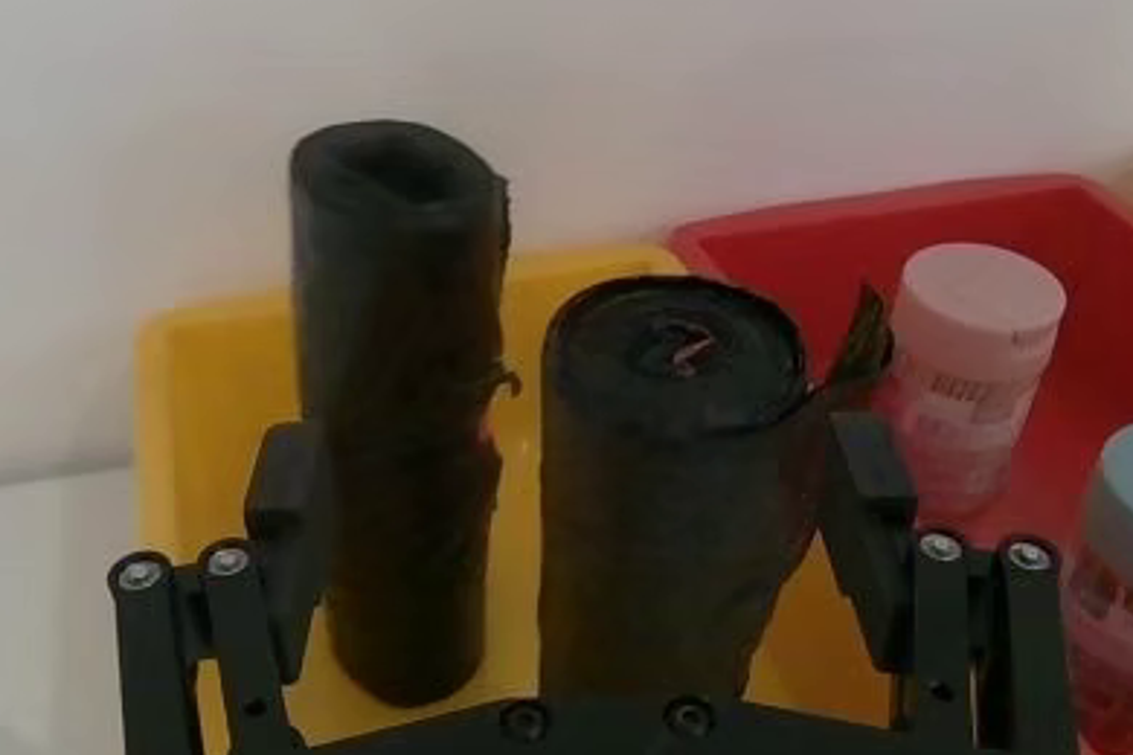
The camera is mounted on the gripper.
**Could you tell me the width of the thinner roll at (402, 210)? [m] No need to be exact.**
0.04 meters.

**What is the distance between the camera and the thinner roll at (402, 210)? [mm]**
247 millimeters.

